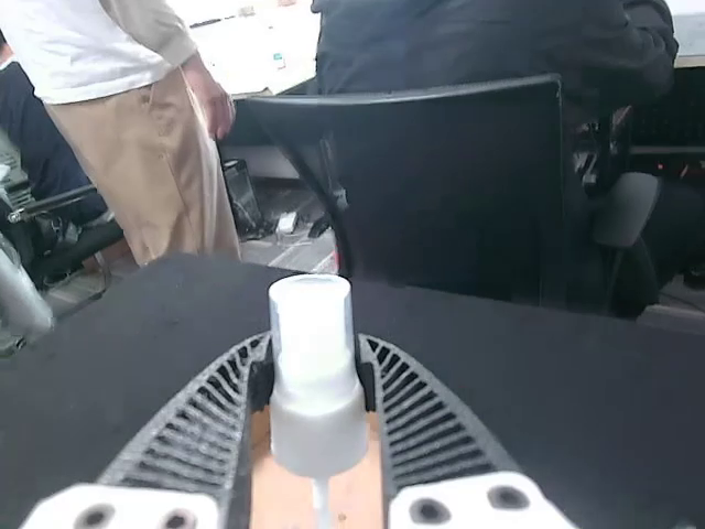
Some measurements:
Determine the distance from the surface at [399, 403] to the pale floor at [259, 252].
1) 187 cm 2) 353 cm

1) 187 cm

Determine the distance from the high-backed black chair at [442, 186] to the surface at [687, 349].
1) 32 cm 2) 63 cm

1) 32 cm

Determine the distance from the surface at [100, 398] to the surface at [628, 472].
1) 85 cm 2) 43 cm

2) 43 cm

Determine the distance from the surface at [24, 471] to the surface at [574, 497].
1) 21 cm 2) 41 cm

2) 41 cm

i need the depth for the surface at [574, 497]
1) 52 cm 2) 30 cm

2) 30 cm

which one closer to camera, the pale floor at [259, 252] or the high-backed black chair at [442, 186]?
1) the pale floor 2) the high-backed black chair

2) the high-backed black chair

